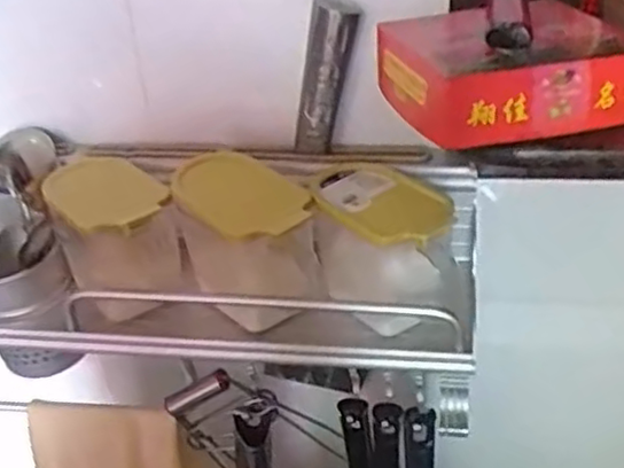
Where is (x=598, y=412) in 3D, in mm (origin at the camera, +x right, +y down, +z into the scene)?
(254, 159, 648)

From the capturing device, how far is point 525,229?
556mm

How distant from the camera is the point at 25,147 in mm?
550

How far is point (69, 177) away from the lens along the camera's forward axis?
0.542m

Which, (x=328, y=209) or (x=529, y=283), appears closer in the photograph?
(x=328, y=209)

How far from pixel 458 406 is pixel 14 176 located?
0.352 meters

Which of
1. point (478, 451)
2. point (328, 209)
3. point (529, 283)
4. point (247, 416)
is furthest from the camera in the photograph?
point (478, 451)

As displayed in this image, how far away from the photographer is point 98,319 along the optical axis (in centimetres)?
51.6

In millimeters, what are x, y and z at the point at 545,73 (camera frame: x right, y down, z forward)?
(110, -75, 344)

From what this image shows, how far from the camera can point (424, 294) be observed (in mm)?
475

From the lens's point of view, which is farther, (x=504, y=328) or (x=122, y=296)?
(x=504, y=328)

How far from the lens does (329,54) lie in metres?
0.484

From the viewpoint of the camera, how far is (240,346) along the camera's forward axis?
48.8 centimetres

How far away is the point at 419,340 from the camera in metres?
0.486

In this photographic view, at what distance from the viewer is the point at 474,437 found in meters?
0.685

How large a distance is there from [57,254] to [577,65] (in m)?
0.387

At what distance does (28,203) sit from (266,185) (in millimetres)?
183

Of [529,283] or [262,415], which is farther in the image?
[529,283]

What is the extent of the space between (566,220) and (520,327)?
0.111 meters

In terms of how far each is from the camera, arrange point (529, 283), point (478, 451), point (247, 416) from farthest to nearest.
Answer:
point (478, 451) → point (529, 283) → point (247, 416)

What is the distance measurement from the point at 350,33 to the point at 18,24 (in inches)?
10.50

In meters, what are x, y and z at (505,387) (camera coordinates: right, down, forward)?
(0.172, 0.136, 0.651)

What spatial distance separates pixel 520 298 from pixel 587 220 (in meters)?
0.088
